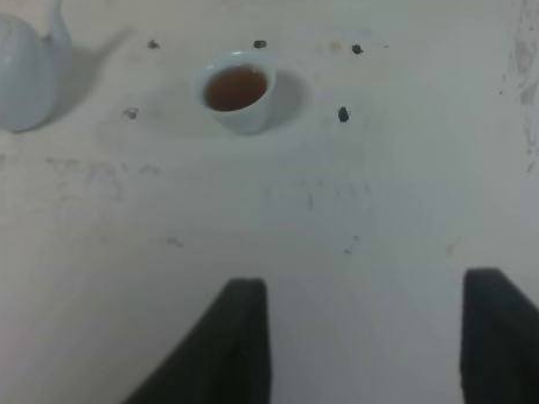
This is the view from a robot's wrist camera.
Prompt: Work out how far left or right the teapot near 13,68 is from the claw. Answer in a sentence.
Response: I need to move sideways to line up with the teapot near 13,68, and the move is 0.220 metres to the left.

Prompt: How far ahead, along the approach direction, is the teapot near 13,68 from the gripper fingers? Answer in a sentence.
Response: The forward offset of the teapot near 13,68 from the gripper's fingertips along the gripper's pointing direction is 0.364 metres.

